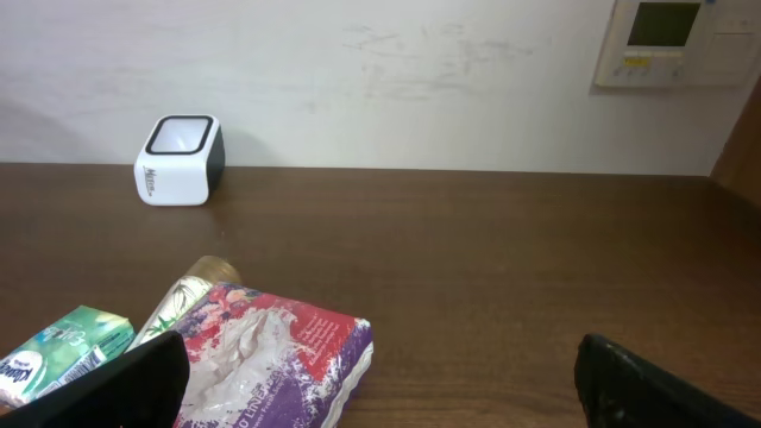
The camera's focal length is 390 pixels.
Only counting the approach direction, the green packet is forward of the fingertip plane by 0.14 metres.
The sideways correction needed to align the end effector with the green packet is 0.21 metres left.
